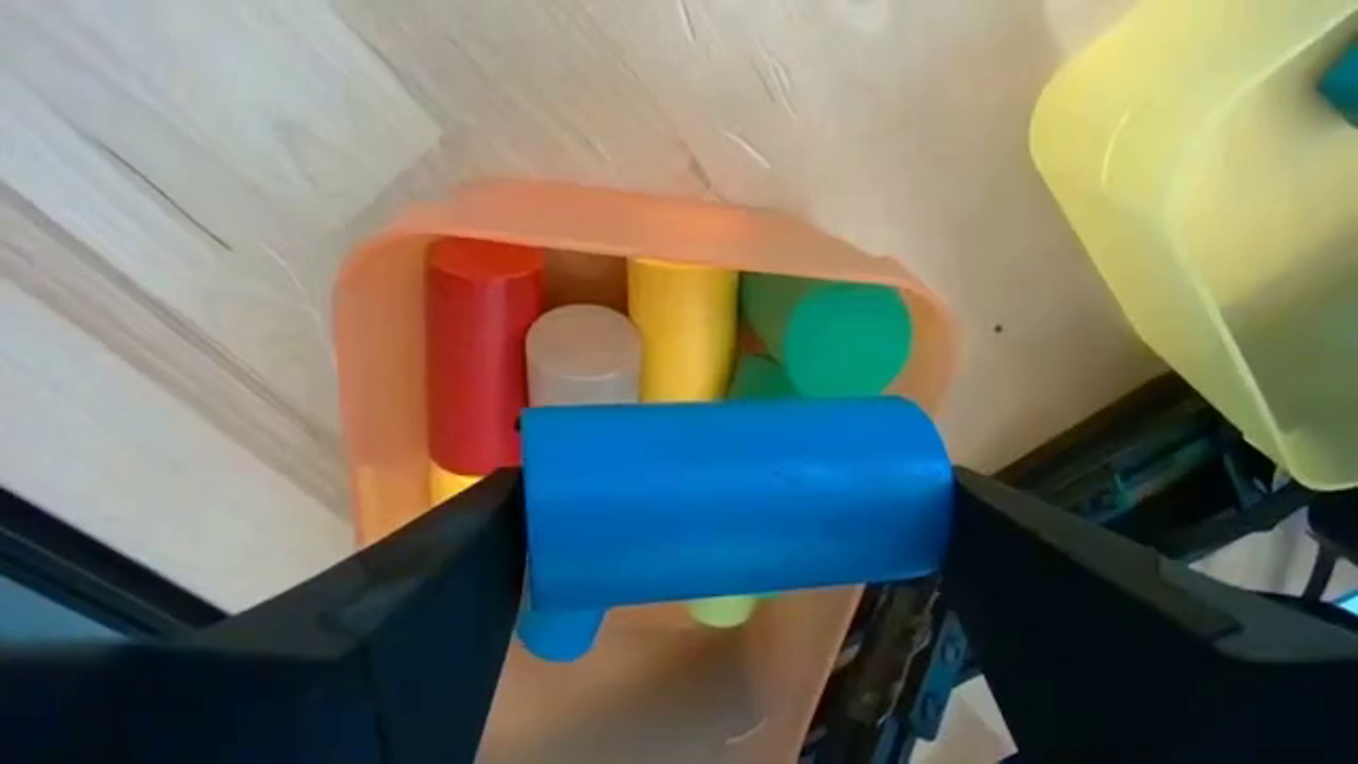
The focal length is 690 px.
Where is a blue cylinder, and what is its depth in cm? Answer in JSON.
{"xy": [737, 497], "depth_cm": 9.2}
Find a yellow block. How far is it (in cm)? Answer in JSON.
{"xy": [682, 296], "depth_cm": 17.2}
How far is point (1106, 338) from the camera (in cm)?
22.7
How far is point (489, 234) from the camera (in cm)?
12.5
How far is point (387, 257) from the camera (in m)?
0.139
